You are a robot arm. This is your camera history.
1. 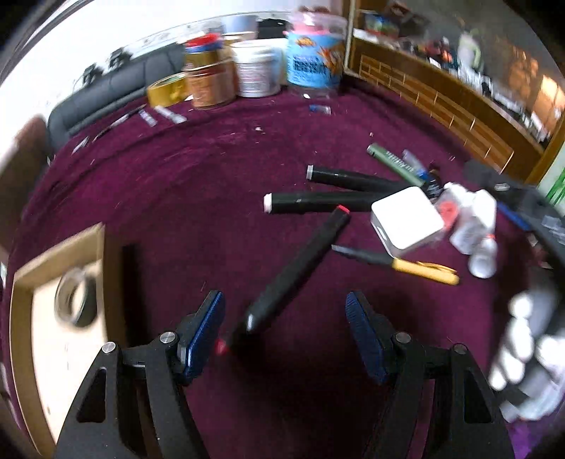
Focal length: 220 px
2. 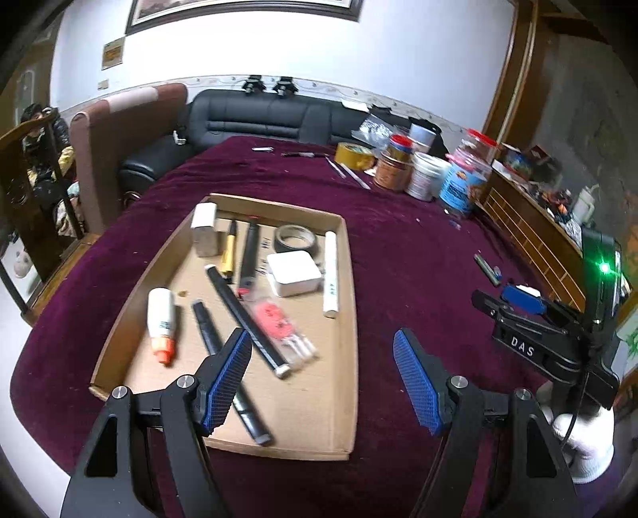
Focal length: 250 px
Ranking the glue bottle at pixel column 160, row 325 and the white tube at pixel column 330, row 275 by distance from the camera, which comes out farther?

the white tube

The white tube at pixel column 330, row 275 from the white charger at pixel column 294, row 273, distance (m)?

0.047 m

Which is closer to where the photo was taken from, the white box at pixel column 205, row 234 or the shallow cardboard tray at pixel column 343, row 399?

the shallow cardboard tray

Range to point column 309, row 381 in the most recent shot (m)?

0.197 m

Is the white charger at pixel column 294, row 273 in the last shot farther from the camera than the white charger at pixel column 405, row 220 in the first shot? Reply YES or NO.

YES

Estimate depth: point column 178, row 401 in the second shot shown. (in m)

0.061 m

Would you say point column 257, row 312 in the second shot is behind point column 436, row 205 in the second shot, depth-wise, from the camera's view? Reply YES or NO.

NO

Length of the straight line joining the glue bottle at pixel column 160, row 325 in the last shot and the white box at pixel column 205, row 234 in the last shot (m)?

0.119 m

